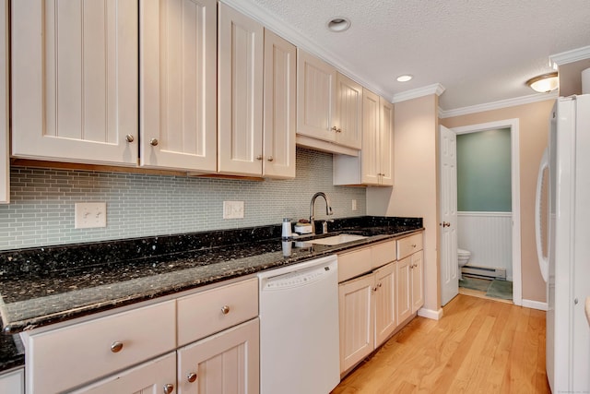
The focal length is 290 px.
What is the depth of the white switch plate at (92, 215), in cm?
131.1
